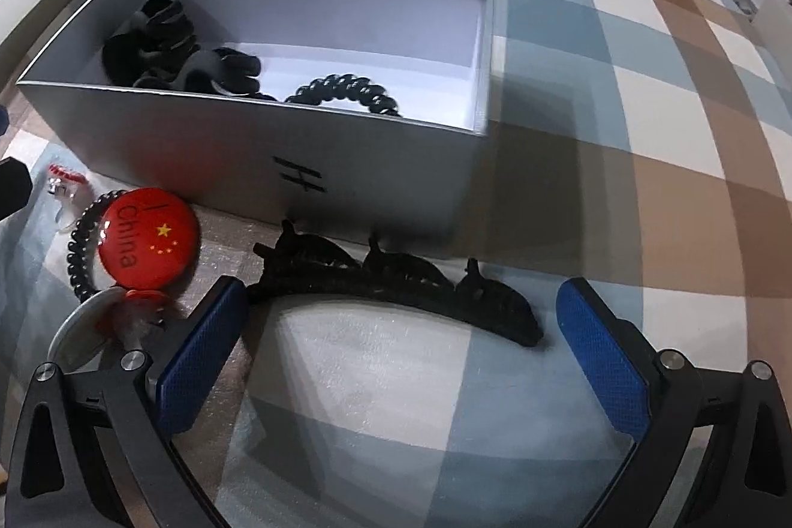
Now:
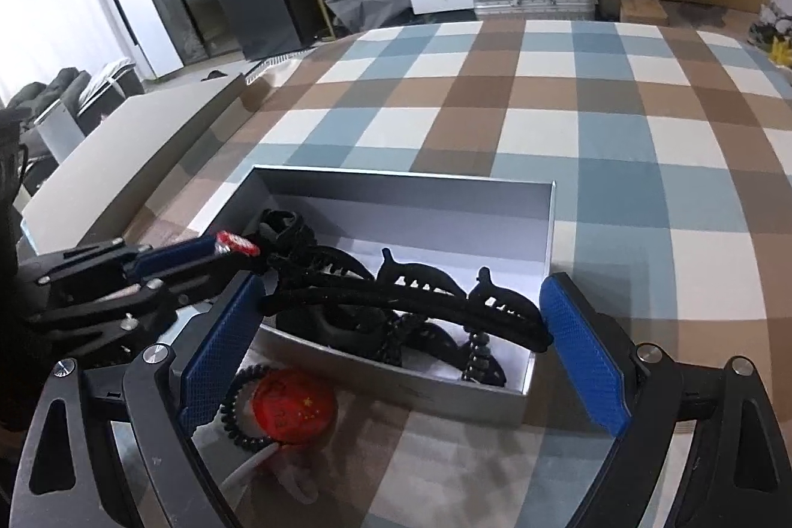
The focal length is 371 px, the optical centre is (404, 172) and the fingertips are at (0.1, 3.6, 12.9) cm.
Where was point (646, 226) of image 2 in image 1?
[586, 57]
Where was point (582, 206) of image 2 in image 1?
[513, 26]
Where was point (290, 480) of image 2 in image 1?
[135, 341]
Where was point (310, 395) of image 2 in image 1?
[168, 221]
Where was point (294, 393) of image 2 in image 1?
[148, 220]
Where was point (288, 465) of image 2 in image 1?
[135, 321]
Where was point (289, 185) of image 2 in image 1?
out of view
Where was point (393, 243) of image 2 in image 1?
[285, 42]
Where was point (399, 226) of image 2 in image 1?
[292, 14]
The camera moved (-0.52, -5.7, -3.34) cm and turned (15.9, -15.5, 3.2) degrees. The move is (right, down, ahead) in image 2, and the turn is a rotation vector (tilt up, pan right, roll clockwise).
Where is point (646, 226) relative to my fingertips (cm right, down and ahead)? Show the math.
Match in image 1: (586, 57)
Lens distortion: too large to triangulate
Estimated depth ≈ 19.3 cm
Right of the camera ≈ 15.1 cm
Down from the camera ≈ 3.3 cm
Offset = (right, down, depth) - fingertips = (15.1, 3.3, 19.3) - (0.1, 3.6, 12.9) = (15.0, -0.3, 6.4) cm
Between the fingers? no
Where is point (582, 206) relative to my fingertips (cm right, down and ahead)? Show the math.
Match in image 1: (513, 26)
Lens distortion: too large to triangulate
Estimated depth ≈ 22.0 cm
Right of the camera ≈ 11.5 cm
Down from the camera ≈ 2.2 cm
Offset = (right, down, depth) - fingertips = (11.5, 2.2, 22.0) - (0.1, 3.6, 12.9) = (11.4, -1.4, 9.1) cm
Between the fingers? no
